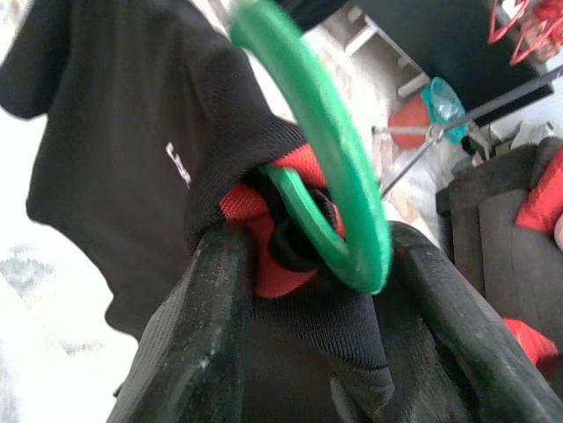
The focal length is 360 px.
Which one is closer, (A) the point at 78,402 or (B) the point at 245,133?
(B) the point at 245,133

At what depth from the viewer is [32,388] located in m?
0.662

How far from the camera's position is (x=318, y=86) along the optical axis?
56mm

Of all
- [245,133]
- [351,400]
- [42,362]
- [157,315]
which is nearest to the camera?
[157,315]

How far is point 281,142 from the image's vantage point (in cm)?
7.8

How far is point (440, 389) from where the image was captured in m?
0.062

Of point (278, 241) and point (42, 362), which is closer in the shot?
point (278, 241)

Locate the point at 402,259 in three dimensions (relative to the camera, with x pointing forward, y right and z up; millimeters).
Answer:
(74, 25, -10)

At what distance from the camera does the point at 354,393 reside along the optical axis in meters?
0.098

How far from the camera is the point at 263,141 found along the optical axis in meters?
0.080

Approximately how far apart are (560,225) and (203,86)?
1.580 m

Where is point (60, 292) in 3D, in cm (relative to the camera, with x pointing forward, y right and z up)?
(72.0, -45.4, -16.6)

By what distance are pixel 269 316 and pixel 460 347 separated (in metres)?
0.050

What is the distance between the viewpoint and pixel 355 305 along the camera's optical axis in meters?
0.084

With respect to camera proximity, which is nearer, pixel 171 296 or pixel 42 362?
pixel 171 296

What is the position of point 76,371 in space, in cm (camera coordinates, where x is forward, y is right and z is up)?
(70.9, -41.3, -32.2)

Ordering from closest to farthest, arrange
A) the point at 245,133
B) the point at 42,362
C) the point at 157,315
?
the point at 157,315 → the point at 245,133 → the point at 42,362

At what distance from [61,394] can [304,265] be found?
82.3 cm

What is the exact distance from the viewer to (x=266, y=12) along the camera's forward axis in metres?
0.061

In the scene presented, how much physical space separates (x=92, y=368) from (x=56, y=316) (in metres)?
0.130

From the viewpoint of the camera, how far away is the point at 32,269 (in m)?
0.704

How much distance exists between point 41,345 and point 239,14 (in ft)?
2.703
